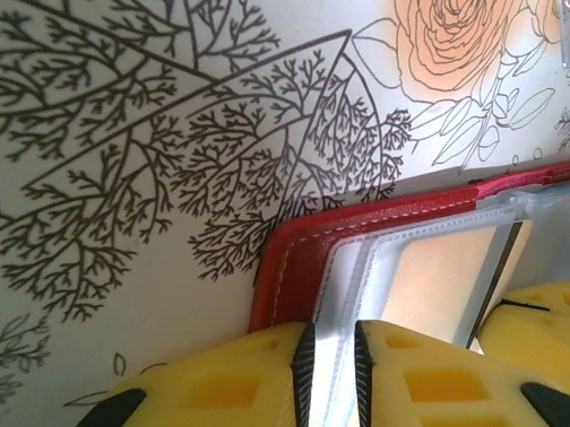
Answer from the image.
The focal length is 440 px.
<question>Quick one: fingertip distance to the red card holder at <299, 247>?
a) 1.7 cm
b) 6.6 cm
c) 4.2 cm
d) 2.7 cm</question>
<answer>d)</answer>
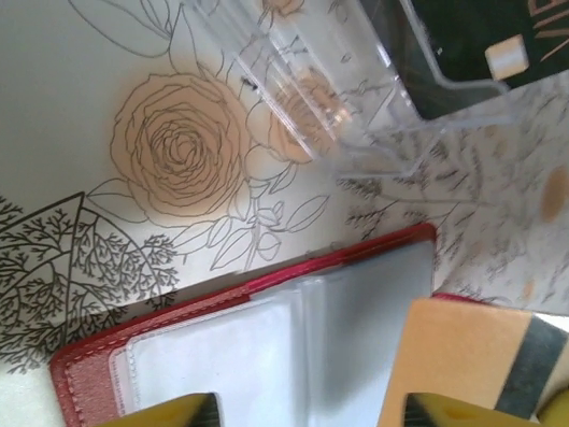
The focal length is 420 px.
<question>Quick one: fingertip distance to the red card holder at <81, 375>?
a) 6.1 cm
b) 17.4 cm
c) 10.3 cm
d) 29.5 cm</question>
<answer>a)</answer>
